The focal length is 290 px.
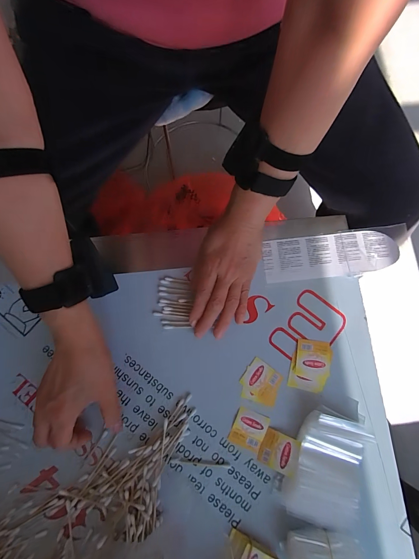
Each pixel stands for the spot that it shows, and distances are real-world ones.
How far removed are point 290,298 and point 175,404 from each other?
199mm

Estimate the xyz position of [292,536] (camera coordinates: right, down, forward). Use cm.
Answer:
(9.1, 28.1, 31.9)

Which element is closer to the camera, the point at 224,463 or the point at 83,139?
the point at 224,463

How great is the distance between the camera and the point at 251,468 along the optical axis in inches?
13.62

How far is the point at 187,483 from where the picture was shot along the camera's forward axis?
1.111ft

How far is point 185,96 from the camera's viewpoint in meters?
0.47

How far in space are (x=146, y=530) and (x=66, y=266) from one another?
0.973 ft

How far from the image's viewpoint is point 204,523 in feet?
1.08

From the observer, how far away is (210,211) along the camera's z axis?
2.611 feet

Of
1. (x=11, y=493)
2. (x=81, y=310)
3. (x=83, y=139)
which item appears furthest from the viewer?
(x=83, y=139)

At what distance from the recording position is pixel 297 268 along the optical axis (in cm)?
39.7

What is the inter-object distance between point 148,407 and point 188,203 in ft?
1.83

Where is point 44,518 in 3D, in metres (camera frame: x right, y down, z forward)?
(-0.188, 0.272, 0.332)

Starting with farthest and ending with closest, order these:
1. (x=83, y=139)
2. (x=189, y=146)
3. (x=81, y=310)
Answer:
(x=189, y=146)
(x=83, y=139)
(x=81, y=310)

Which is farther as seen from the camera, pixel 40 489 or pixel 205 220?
pixel 205 220

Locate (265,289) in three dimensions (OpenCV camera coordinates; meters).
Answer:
(0.075, 0.013, 0.391)

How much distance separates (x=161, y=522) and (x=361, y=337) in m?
0.32

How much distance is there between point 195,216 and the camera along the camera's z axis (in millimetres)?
787

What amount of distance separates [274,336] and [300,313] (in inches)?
1.82

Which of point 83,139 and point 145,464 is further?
point 83,139

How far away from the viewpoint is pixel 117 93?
0.40m

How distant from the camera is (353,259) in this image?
1.299 ft

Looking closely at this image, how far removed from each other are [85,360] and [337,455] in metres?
0.30
